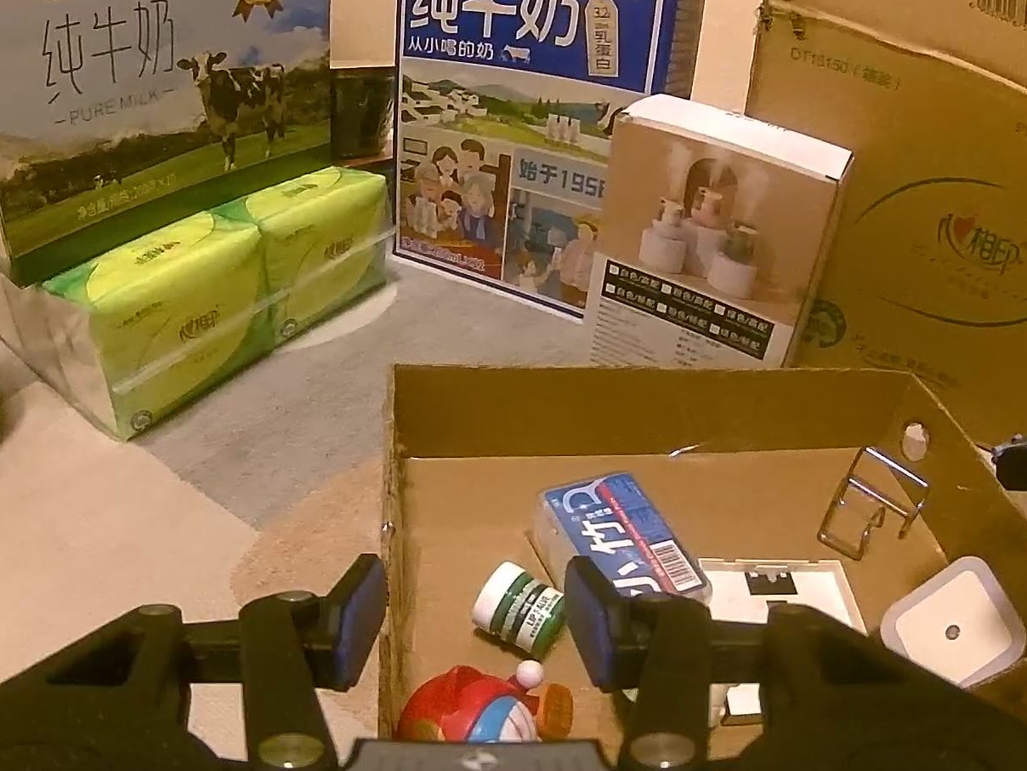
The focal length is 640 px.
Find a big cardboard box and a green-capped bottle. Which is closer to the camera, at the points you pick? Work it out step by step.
Big cardboard box: at (989, 199), depth ~ 31.1 cm
Green-capped bottle: at (521, 612), depth ~ 24.5 cm
Depths: 24.5 < 31.1
Answer: green-capped bottle
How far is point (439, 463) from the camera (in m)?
0.346
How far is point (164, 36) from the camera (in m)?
0.304
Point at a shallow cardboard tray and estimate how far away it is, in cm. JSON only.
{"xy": [649, 412], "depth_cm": 34.4}
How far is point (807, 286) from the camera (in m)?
0.305
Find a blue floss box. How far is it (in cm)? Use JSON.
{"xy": [619, 527], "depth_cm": 27.8}
